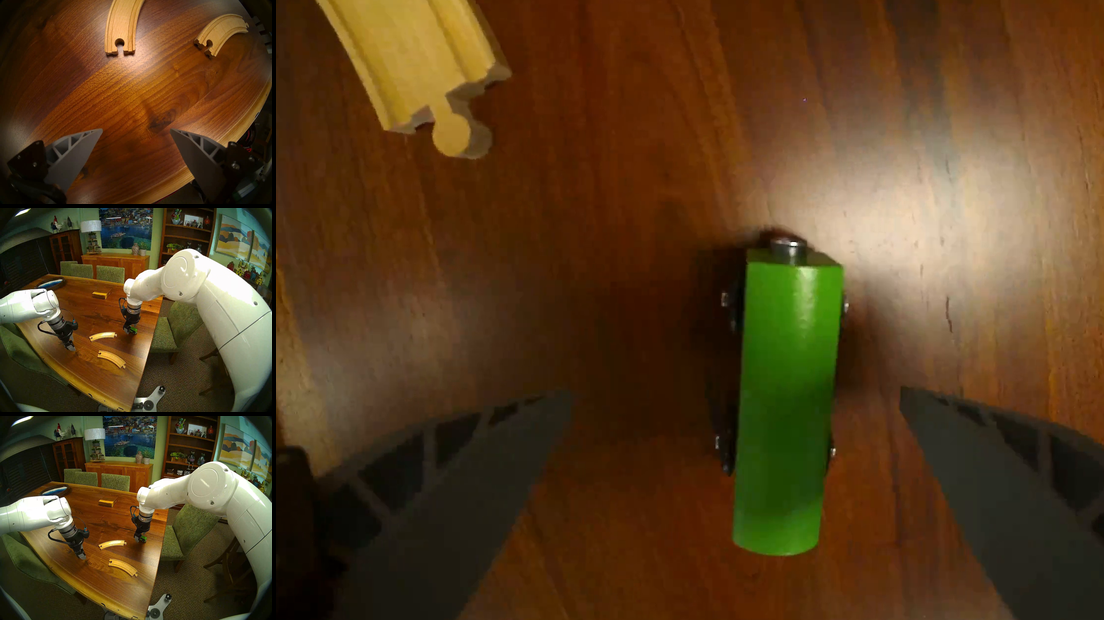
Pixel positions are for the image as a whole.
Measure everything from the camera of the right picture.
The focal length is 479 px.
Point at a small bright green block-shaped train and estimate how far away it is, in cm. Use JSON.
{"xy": [786, 397], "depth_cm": 10.5}
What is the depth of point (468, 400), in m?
0.15
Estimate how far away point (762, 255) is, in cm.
11.3
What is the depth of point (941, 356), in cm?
14.1
